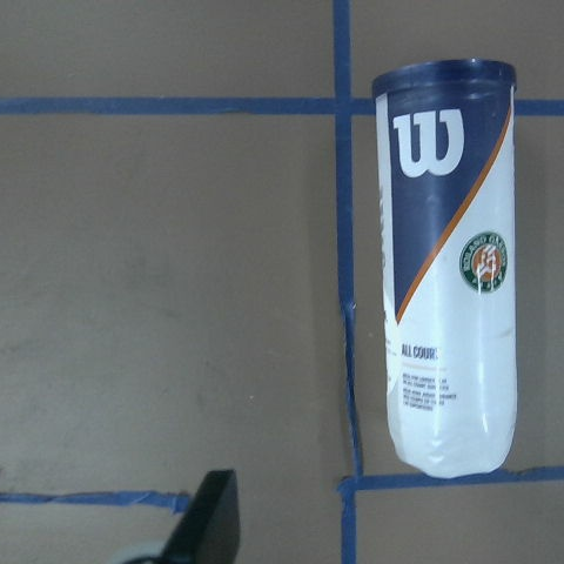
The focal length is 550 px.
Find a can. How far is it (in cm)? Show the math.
Position in the image: (444, 112)
Opposite edges: (444, 61), (445, 477)
Size in pixels = sqrt((445 - 444)^2 + (477 - 61)^2) = 416 px
Physical size ≈ 21.3 cm
Depth = focal length * physical size / size in pixels = 550 * 21.3 / 416 = 28.2 cm
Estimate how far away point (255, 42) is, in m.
0.33
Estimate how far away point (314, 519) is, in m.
0.36
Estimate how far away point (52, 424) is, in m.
0.34
